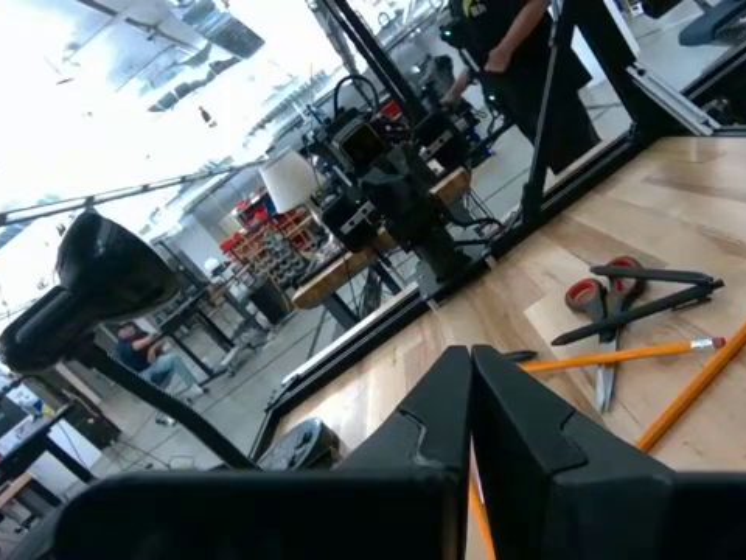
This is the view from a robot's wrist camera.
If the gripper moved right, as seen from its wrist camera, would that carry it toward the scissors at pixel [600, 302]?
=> Yes
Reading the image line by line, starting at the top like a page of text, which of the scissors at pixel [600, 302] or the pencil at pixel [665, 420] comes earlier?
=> The scissors
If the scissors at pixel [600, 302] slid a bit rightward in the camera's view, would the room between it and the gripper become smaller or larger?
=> Larger
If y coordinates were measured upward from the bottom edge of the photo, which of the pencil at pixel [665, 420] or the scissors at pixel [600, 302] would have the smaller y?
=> The pencil
